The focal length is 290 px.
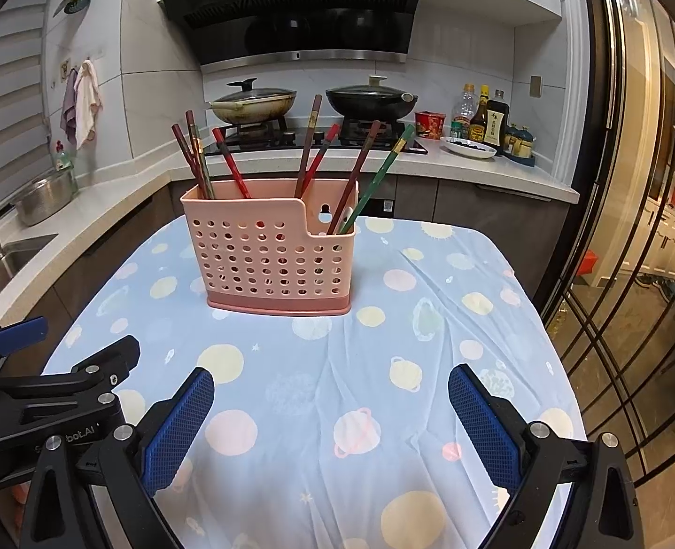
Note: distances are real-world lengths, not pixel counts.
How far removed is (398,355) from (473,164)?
0.71 meters

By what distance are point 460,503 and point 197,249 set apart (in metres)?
0.36

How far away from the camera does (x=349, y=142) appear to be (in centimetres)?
87.6

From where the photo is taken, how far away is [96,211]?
51.5cm

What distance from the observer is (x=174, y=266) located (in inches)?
16.43

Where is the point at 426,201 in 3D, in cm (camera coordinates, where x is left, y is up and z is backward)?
(-25.4, 21.1, -79.2)

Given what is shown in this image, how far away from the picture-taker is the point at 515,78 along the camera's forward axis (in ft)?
3.06

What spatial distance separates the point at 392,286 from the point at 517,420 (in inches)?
12.68

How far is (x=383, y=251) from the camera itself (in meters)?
0.46

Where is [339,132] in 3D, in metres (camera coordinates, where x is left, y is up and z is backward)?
(-0.009, 0.551, -1.039)

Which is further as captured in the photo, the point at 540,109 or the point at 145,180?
the point at 540,109

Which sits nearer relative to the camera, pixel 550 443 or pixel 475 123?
pixel 550 443

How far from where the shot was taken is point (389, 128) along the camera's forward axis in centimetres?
92.4

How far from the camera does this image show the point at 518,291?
0.39 metres

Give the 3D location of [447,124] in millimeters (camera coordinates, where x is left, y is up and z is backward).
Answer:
(-499, 682, -1129)

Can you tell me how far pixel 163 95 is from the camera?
791 mm

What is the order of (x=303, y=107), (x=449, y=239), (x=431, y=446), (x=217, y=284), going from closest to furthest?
(x=431, y=446)
(x=217, y=284)
(x=449, y=239)
(x=303, y=107)

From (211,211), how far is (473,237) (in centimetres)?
45.6

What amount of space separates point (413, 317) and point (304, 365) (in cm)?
14.4

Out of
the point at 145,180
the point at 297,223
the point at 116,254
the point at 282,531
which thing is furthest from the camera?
the point at 145,180

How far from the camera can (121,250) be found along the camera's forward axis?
57.6cm

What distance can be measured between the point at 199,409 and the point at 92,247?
623mm

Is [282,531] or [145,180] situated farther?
[145,180]
